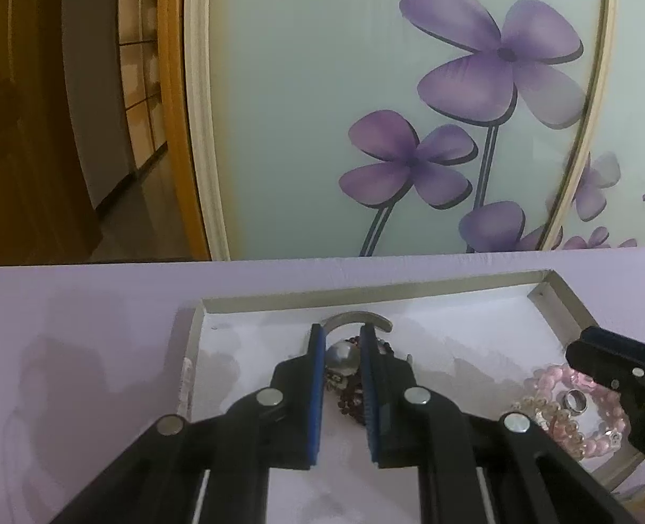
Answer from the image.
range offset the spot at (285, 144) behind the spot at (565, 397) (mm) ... 383
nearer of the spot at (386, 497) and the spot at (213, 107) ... spot at (386, 497)
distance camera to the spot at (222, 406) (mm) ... 177
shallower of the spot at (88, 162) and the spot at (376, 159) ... spot at (376, 159)
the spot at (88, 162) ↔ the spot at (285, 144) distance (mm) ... 1668
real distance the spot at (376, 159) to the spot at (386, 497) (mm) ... 551
